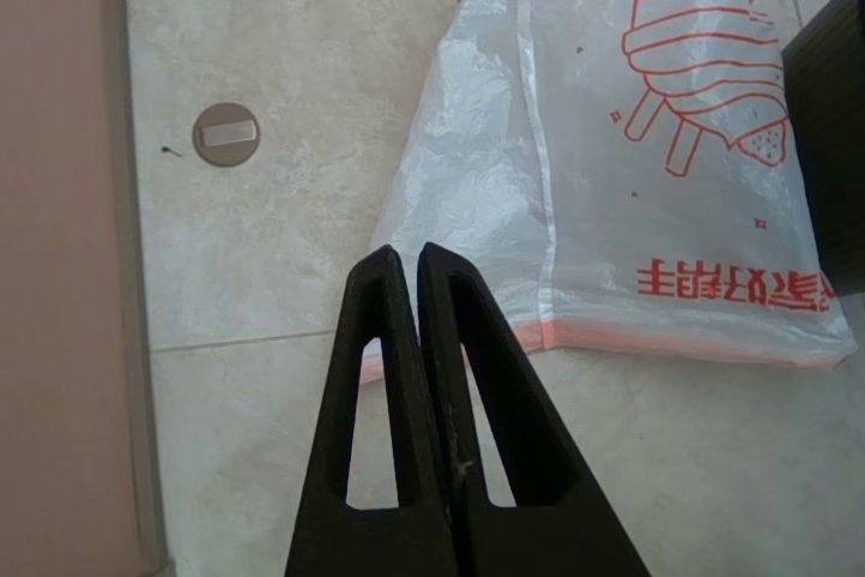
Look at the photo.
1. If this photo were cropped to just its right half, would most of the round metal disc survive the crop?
no
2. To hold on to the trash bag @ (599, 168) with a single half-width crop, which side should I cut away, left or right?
left
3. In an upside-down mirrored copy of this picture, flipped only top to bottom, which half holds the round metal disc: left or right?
left
